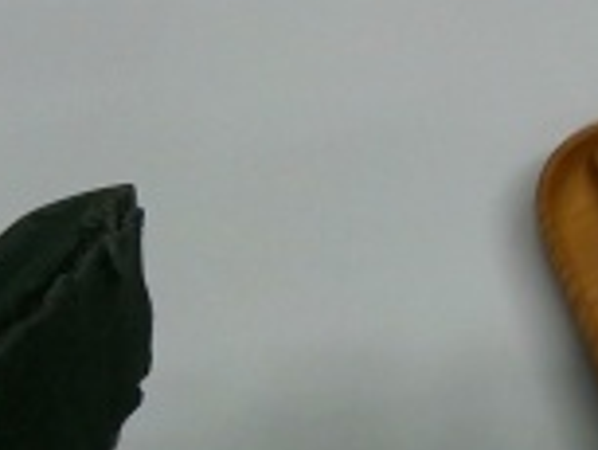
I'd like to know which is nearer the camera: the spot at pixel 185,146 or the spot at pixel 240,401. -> the spot at pixel 240,401
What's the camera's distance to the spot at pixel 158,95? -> 10.6 inches
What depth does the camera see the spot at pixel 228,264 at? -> 9.0 inches
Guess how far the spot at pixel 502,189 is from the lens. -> 9.2 inches
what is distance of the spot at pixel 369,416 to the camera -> 7.8 inches
